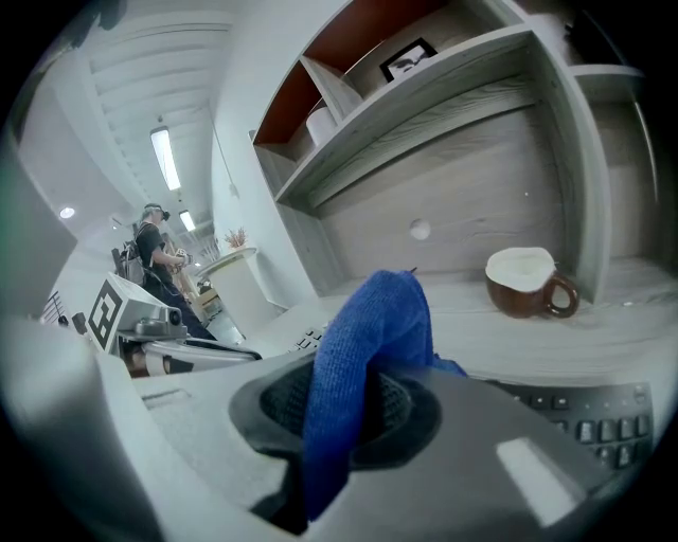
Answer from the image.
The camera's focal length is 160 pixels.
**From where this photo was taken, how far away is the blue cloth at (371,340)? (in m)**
0.080 m

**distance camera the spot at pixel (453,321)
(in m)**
0.202 m

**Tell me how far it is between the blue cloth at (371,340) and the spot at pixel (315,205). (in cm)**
51.6 cm

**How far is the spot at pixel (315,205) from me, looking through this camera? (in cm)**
51.7 cm

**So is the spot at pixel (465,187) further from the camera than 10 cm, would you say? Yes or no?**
Yes

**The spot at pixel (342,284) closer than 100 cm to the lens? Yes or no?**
Yes

